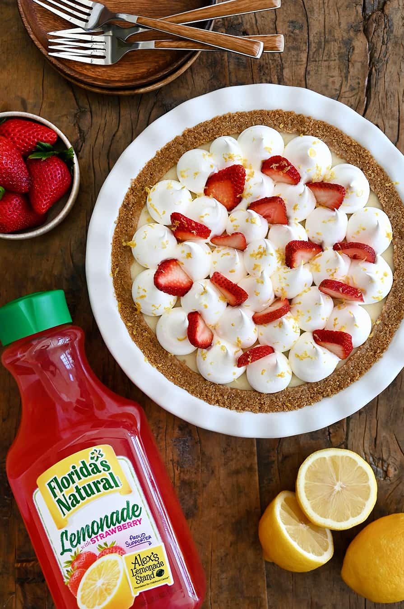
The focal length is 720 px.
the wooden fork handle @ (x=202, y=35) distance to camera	53.0 cm
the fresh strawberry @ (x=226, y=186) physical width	2.7 cm
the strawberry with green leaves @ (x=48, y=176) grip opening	3.3 cm
